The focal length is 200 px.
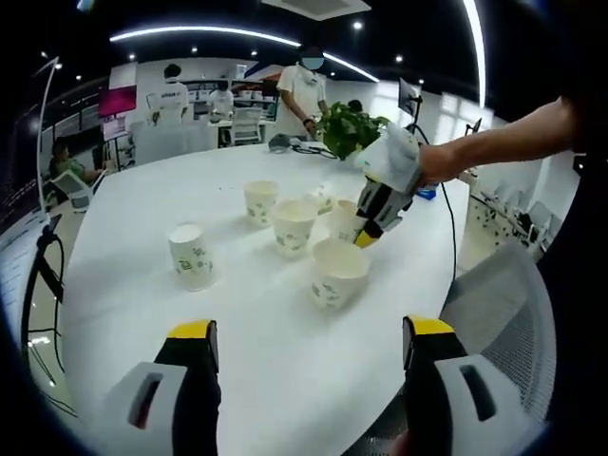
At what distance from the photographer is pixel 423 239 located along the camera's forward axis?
472mm

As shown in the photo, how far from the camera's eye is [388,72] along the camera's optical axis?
4007mm

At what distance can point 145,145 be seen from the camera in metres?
0.70

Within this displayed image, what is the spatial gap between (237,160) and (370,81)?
19.791 feet

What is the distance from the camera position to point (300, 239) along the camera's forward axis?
1.086ft

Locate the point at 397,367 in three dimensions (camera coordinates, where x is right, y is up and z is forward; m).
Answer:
(0.116, -0.183, 0.200)

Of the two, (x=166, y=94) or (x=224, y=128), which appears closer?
(x=166, y=94)

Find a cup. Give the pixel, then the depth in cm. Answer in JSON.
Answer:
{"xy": [345, 219], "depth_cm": 31.8}

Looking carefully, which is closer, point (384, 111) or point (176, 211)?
point (176, 211)

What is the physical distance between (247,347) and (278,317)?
0.06m

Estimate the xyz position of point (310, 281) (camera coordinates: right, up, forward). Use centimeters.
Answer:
(0.1, -8.5, 31.6)

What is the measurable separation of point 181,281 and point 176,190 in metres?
0.40

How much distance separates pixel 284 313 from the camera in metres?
0.26

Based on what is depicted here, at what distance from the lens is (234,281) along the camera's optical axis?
0.29 meters

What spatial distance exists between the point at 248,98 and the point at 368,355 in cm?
571.4

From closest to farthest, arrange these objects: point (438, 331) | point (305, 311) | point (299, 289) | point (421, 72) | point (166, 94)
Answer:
1. point (438, 331)
2. point (305, 311)
3. point (299, 289)
4. point (166, 94)
5. point (421, 72)

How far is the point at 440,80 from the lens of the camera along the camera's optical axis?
324.4 centimetres

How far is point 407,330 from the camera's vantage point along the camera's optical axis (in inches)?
3.67
